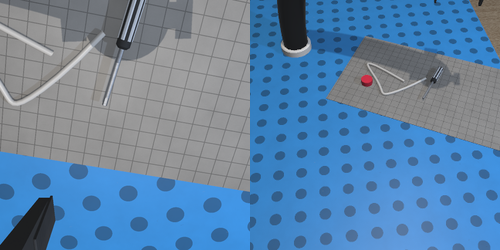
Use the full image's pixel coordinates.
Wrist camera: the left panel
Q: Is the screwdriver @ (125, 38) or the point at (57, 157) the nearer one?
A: screwdriver @ (125, 38)
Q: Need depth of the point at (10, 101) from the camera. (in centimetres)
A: 38.0
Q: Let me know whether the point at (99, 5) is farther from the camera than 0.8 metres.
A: no
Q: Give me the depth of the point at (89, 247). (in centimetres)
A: 46.7
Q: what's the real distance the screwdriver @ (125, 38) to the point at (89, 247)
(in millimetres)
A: 297
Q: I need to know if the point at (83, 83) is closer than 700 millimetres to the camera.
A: yes
